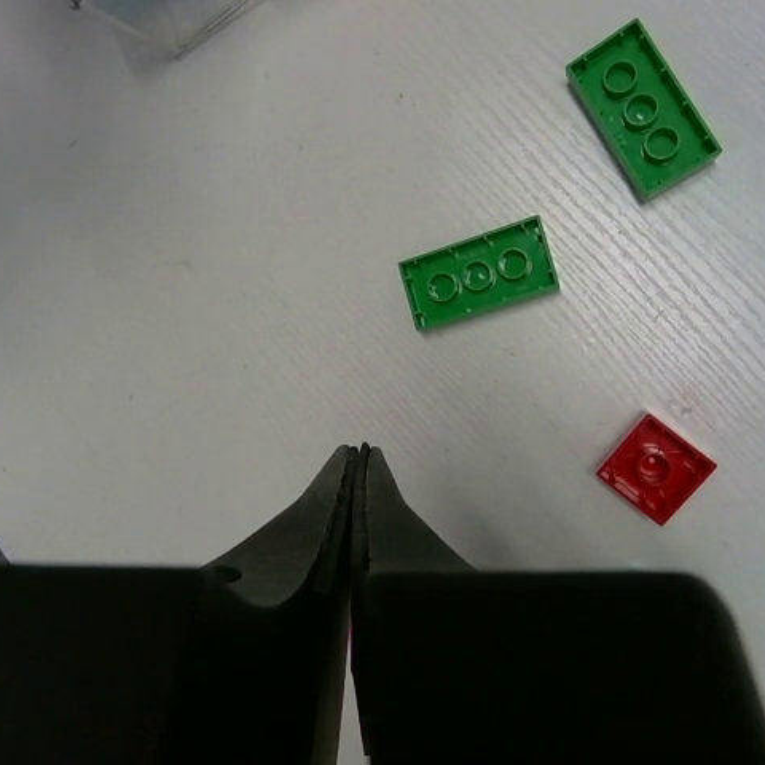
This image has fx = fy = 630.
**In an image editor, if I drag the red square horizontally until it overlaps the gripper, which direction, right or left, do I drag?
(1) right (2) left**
2

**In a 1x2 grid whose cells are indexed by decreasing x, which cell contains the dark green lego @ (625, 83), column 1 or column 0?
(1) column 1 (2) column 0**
2

